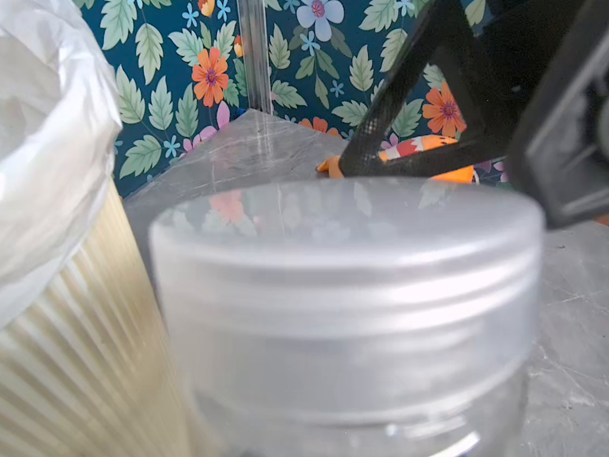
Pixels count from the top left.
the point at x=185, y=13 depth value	23 in
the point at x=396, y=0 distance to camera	22 in
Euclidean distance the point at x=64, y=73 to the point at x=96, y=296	3 in
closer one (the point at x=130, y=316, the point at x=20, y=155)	the point at x=20, y=155
